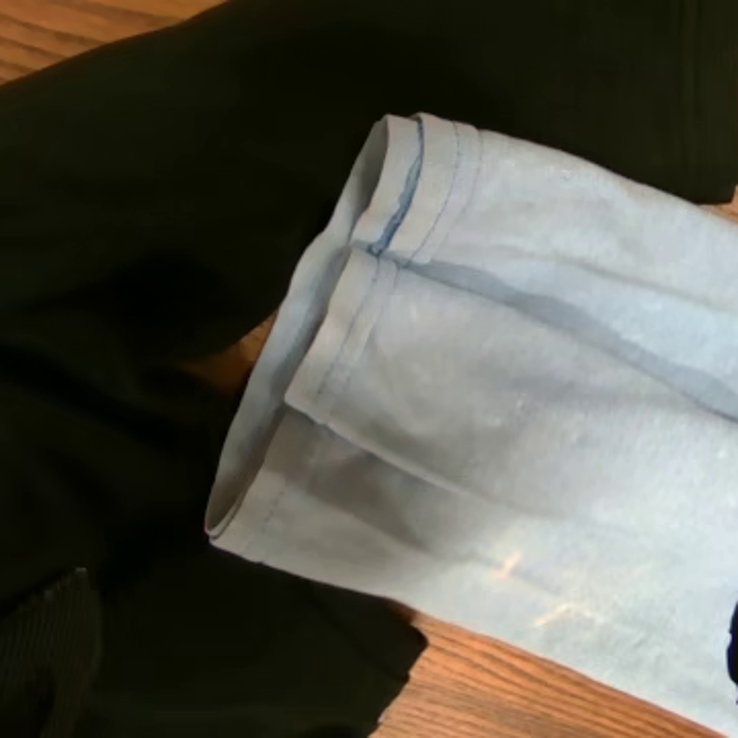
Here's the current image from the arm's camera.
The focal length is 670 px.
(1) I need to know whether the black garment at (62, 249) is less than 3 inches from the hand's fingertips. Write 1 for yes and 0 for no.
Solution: 0
